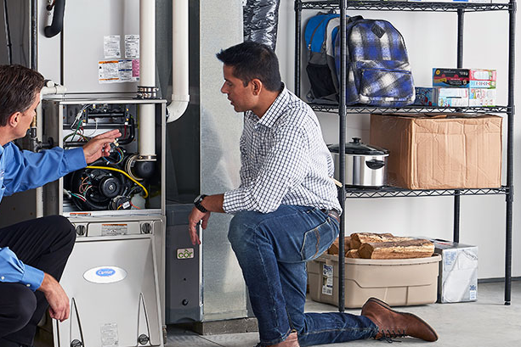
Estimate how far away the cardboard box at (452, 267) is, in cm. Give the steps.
Edge pixels: (455, 242), (455, 303)
True span: about 32.7 cm
Span in pixels = 303 - 242 = 61 px
Focal length: about 920 px
Distance from the camera = focal length * true span / span in pixels = 920 * 32.7 / 61 = 493.2 cm
